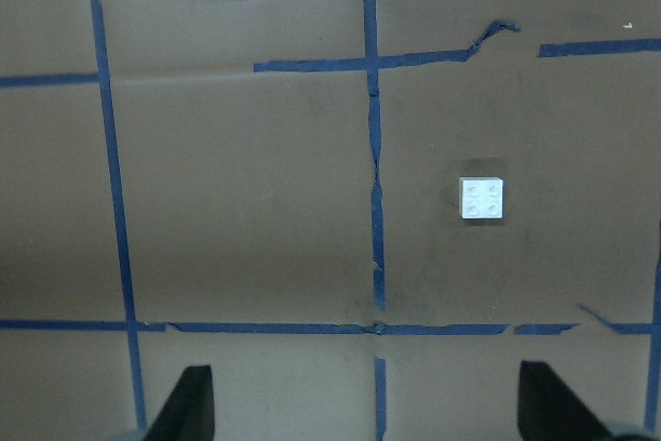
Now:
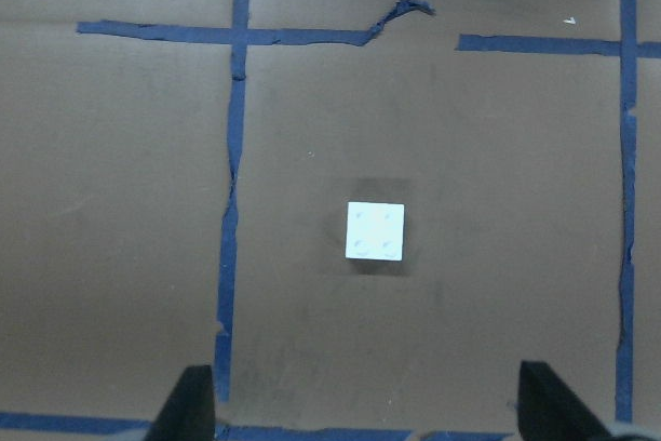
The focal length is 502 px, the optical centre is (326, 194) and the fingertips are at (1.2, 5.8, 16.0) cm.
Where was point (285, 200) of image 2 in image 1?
[414, 179]
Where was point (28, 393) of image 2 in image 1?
[255, 312]
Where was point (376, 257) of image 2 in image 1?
[485, 216]
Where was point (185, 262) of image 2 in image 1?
[348, 225]
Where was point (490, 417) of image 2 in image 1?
[564, 314]
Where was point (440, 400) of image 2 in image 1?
[528, 304]
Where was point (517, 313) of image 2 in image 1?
[584, 246]
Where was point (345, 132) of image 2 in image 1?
[454, 127]
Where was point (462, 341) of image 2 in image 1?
[544, 266]
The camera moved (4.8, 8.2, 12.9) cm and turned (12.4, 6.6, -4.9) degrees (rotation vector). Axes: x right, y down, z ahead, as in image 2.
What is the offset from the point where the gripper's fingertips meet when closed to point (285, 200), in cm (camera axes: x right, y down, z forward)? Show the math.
Match in image 1: (414, 179)
Lens distortion: small
Without the rotation = (414, 179) rotated by (-12.4, -6.6, 4.9) degrees = (353, 293)
Disparity in y = 293 - 200 = 93 px
Pixels from centre = 293 - 194 = 99 px
Depth = (focal length × move down - pixels from centre × move ahead) / disparity = (502 × 8.2 - 99 × 12.9) / 93 = (4116.4 - 1277.1) / 93 = 2839.3 / 93 = 30.5 cm
Right of the camera = (x - centre x) × depth / focal length = (285 - 326) × 30.5 / 502 = -2.5 cm
Down from the camera = (y - centre y) × depth / focal length = (200 - 194) × 30.5 / 502 = 0.4 cm
Offset = (right, down, depth) - fingertips = (-2.5, 0.4, 30.5) - (1.2, 5.8, 16.0) = (-3.7, -5.4, 14.5) cm
Between the fingers? no
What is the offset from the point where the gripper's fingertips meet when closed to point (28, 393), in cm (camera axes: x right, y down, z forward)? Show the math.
Match in image 1: (255, 312)
Lens distortion: small
Without the rotation = (255, 312) rotated by (-12.4, -6.6, 4.9) degrees = (170, 430)
Disparity in x = 170 - 28 = 142 px
Pixels from centre = 170 - 326 = -156 px
Depth = (focal length × move right - pixels from centre × move ahead) / disparity = (502 × 4.8 - (-156) × 12.9) / 142 = (2409.6 - (-2012.4)) / 142 = 4422 / 142 = 31.1 cm
Right of the camera = (x - centre x) × depth / focal length = (28 - 326) × 31.1 / 502 = -18.5 cm
Down from the camera = (y - centre y) × depth / focal length = (393 - 194) × 31.1 / 502 = 12.3 cm
Offset = (right, down, depth) - fingertips = (-18.5, 12.3, 31.1) - (1.2, 5.8, 16.0) = (-19.7, 6.5, 15.1) cm
Between the fingers? no
